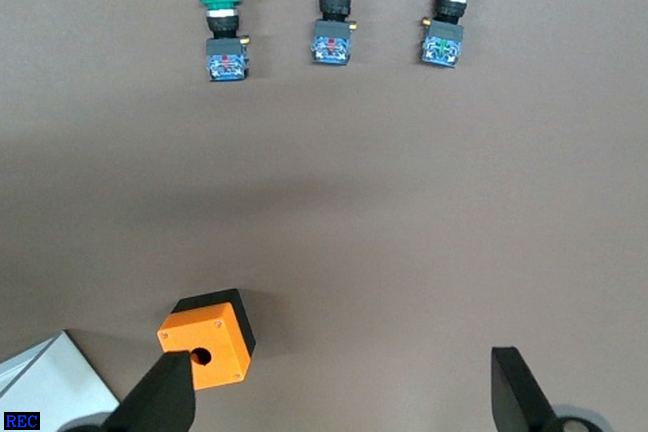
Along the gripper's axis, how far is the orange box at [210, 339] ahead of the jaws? The approach-axis offset between the TCP and the orange box at [210, 339] is 34.2 cm.
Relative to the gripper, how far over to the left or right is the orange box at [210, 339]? Seen from the wrist camera, the orange box at [210, 339] is offset from the fingertips by 15.6 cm left.
